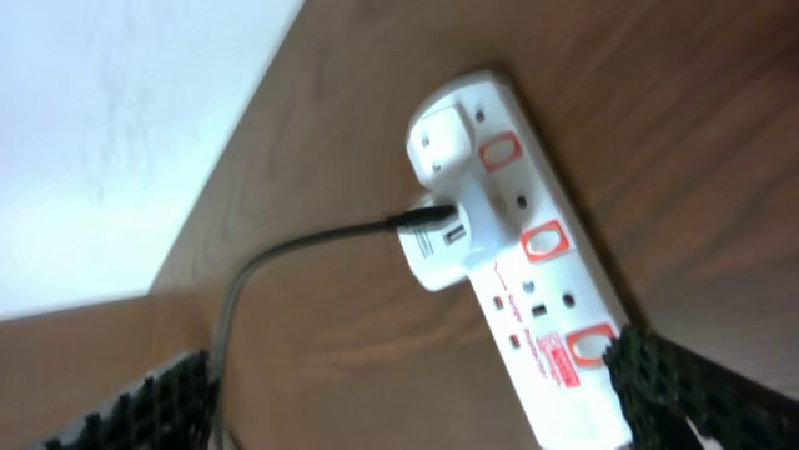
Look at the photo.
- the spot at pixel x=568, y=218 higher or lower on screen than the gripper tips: higher
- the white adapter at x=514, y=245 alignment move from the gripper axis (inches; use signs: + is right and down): (2.3, 0.8)
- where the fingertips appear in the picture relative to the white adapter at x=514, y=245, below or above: below
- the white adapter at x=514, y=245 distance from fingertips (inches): 4.7
